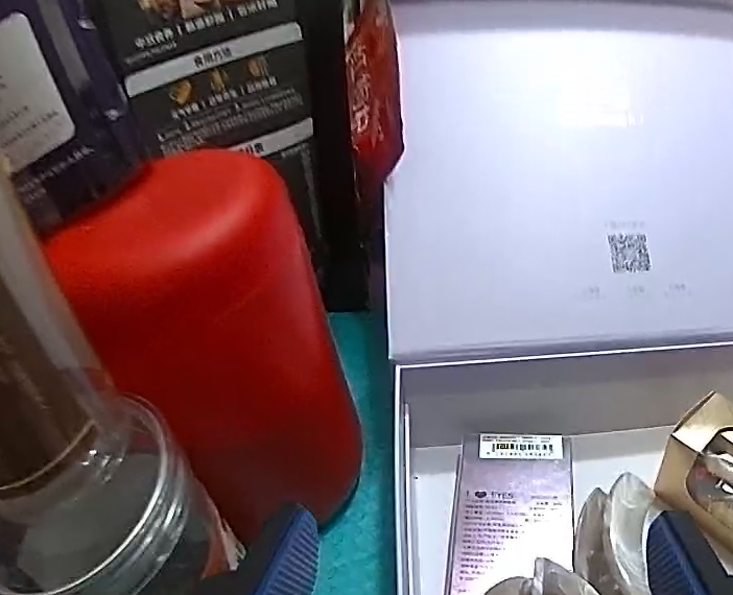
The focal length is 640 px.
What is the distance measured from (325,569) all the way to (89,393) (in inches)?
5.63

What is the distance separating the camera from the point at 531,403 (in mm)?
283

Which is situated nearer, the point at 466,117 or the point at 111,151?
the point at 111,151

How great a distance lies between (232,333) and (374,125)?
15.5 cm

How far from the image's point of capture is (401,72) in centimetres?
32.9

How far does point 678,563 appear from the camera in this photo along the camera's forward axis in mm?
90

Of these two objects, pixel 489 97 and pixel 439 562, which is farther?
pixel 489 97

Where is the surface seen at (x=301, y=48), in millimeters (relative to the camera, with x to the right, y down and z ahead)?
(-34, -119, 291)

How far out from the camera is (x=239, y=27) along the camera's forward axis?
27.7cm

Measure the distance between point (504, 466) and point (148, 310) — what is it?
16.7 cm

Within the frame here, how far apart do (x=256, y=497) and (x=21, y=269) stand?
14.1 cm

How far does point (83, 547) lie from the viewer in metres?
0.159

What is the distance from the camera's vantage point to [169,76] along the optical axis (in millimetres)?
269

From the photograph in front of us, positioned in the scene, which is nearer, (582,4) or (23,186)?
(23,186)

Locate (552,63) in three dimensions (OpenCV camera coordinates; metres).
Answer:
(0.097, -0.130, 0.323)

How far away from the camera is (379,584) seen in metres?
0.252

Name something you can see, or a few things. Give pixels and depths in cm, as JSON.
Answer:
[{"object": "small purple carton", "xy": [511, 530], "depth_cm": 24.5}, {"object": "black pouch", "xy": [229, 60], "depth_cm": 28.1}, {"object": "red canister", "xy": [208, 341], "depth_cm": 20.6}]

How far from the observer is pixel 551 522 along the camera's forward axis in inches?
9.70
